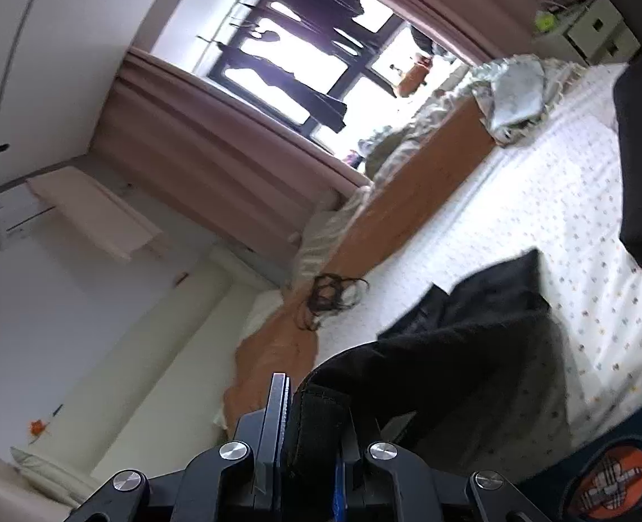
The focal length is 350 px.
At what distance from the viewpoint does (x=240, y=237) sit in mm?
2230

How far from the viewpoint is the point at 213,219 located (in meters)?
2.20

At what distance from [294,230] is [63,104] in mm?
1681

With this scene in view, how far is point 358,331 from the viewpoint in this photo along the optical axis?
973 mm

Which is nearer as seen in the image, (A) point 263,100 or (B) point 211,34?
(B) point 211,34

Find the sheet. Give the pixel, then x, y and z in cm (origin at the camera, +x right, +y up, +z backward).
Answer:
[574,202], at (40.4, 10.4, -43.9)

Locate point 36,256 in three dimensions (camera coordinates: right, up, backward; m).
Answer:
(-1.574, 0.070, -1.454)

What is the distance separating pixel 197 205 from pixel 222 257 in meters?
0.39

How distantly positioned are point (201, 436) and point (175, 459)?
0.16 metres

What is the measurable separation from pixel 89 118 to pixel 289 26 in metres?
1.48

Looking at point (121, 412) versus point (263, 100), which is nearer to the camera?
point (121, 412)

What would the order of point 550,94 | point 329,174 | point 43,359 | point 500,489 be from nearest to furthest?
1. point 500,489
2. point 550,94
3. point 43,359
4. point 329,174

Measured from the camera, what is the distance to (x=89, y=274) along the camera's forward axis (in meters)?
1.63

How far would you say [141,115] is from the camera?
1912mm

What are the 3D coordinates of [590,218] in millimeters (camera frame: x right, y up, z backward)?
(386, 72, -384)

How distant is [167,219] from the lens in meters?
2.24

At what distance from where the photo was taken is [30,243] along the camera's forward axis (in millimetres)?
1478

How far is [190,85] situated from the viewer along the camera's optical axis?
1785 mm
